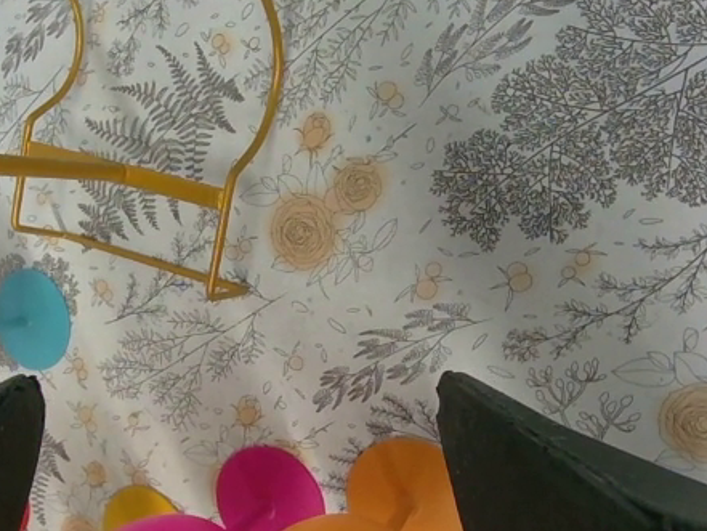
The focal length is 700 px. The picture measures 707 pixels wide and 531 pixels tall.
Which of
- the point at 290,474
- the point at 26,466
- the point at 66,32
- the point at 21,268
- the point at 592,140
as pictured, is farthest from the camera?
the point at 21,268

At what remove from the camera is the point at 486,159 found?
1.204ft

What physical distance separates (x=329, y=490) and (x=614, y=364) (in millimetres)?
172

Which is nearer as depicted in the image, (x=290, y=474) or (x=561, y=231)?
(x=561, y=231)

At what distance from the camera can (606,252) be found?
35.2cm

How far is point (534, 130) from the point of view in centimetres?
35.9

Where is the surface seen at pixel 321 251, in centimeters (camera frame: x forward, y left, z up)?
(40.1, 2.0, 0.8)

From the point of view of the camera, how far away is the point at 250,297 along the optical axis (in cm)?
41.8

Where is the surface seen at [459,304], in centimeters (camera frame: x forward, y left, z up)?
(37.7, -5.4, -2.1)

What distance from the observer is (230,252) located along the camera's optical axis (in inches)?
16.53

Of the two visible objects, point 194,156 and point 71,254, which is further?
point 71,254

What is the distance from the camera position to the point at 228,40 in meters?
0.409

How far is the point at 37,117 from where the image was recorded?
0.461 metres

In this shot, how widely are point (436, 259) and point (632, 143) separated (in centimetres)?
10.4

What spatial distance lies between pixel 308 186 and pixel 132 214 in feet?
0.414

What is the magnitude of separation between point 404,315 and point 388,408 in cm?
5.4

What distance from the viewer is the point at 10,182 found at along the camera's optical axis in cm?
47.5

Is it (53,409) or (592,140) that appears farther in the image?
(53,409)

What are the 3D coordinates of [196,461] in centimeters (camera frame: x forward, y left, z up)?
(44.0, 10.3, -12.9)

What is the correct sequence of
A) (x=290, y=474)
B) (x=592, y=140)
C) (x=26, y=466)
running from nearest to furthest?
(x=26, y=466)
(x=592, y=140)
(x=290, y=474)

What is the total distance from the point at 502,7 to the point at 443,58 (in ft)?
0.116

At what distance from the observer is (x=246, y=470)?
425mm

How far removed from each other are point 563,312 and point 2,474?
0.297 m
